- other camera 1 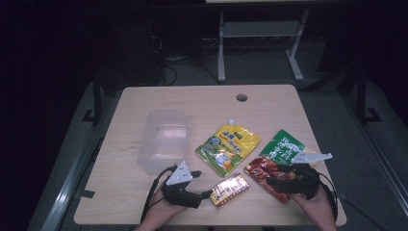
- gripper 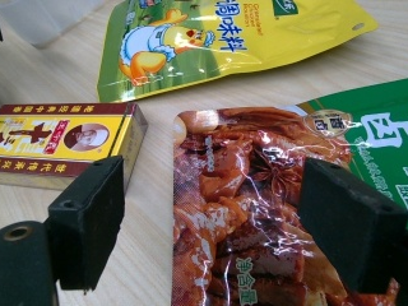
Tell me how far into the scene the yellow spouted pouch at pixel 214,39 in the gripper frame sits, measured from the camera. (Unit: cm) 21.4 cm
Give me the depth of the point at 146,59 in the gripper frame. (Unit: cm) 21.5 cm
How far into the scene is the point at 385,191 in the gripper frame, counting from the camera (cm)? 13.9 cm
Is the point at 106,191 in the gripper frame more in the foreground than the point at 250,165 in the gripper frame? Yes
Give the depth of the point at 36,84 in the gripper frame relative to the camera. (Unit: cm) 25.5 cm
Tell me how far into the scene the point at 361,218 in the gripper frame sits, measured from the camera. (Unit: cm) 7.0 cm
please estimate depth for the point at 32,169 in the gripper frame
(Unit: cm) 16.5 cm
